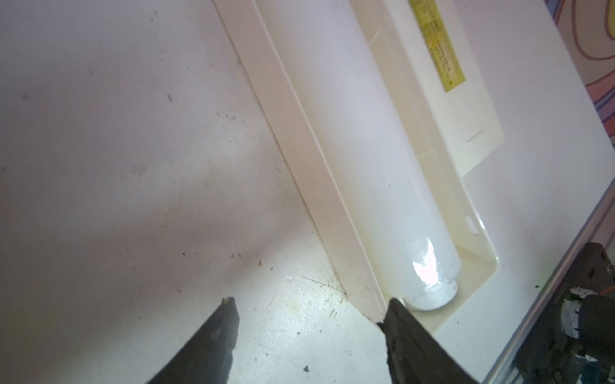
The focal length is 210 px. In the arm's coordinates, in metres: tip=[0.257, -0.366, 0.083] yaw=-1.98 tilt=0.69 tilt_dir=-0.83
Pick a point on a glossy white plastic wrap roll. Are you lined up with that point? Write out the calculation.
Glossy white plastic wrap roll: at (315, 32)
Spot straight below the gripper: (279, 275)
Gap right in the picture ~ 0.003 m
Gap up in the picture ~ 0.130 m
Picture right, in the arm's axes = (cos(yaw), sin(yaw)) = (cos(-1.98), sin(-1.98)) = (-0.398, -0.917)
Picture up, in the arm's axes = (-sin(yaw), cos(yaw)) = (0.917, -0.398)
Move = gap right * picture right + gap up * picture up = 0.003 * (-0.398, -0.917) + 0.130 * (0.917, -0.398) = (0.118, -0.054) m
Goal = tip + move = (0.257, -0.366) + (0.118, -0.054) = (0.375, -0.420) m
Distance to move = sqrt(0.118**2 + (-0.054)**2) = 0.130 m
Lined up (within 0.02 m)? 0.130 >= 0.02, so no
